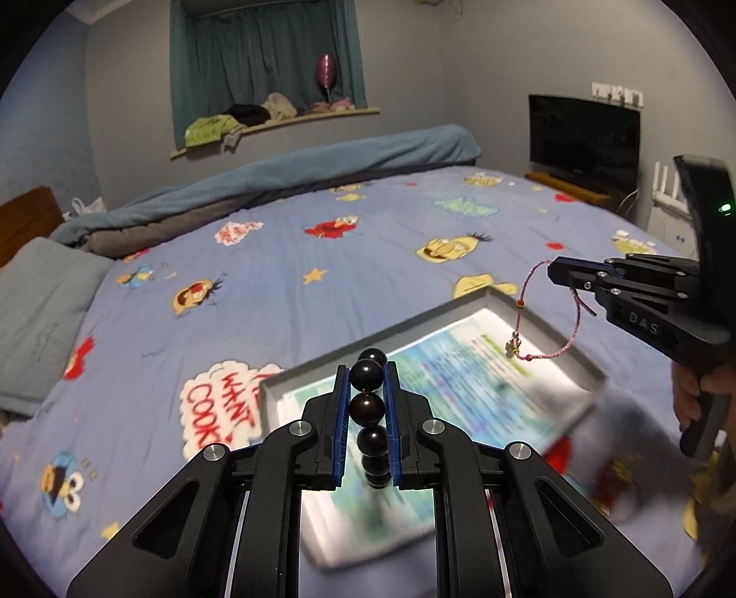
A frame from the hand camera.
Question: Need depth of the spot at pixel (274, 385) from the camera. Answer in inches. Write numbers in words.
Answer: eleven inches

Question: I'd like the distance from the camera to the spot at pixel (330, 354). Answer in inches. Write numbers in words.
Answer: eleven inches

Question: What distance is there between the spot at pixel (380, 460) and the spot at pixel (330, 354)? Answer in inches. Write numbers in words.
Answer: seven inches

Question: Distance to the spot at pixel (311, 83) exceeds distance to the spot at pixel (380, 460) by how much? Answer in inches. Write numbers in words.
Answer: seventy-five inches

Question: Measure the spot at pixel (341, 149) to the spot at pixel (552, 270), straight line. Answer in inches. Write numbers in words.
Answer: thirty-nine inches

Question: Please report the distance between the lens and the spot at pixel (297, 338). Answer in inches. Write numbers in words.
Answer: fourteen inches

